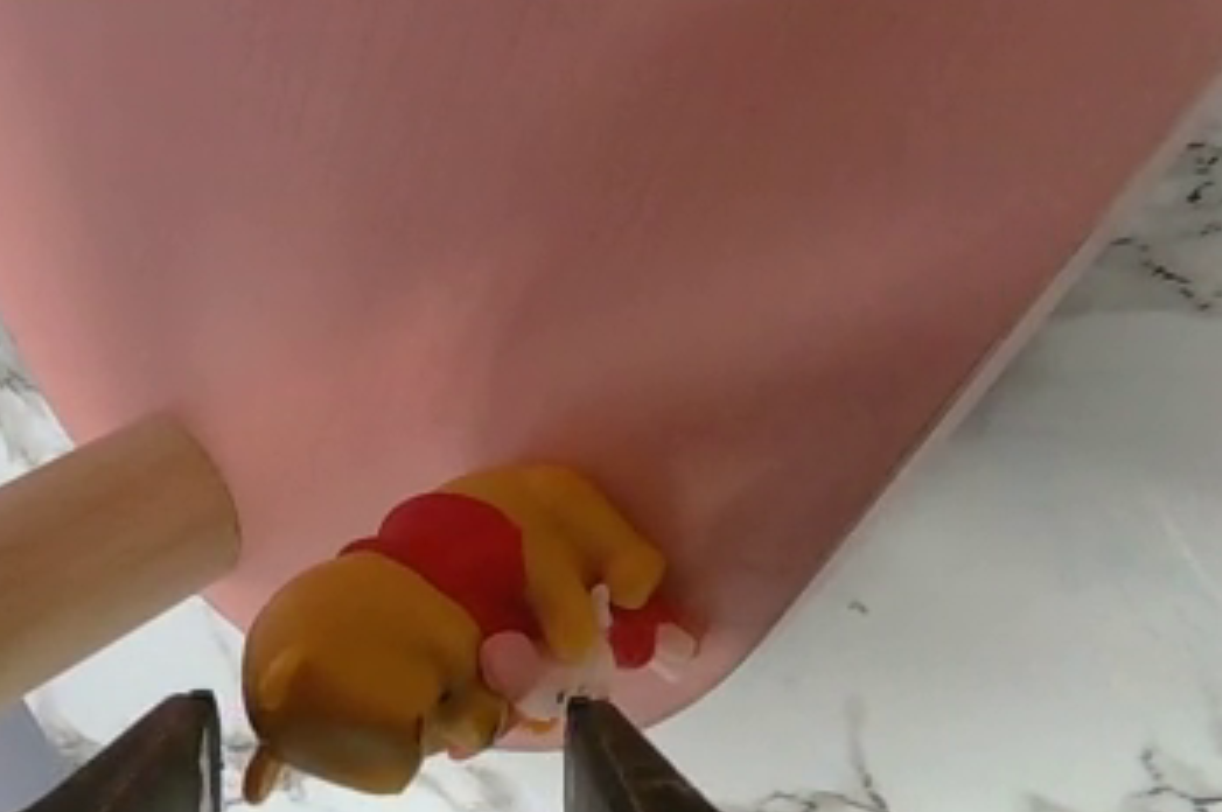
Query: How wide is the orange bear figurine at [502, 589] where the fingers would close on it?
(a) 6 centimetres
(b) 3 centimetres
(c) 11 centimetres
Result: (b)
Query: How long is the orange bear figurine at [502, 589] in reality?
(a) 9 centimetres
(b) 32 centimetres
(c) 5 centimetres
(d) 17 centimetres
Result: (c)
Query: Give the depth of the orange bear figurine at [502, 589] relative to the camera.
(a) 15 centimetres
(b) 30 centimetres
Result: (a)
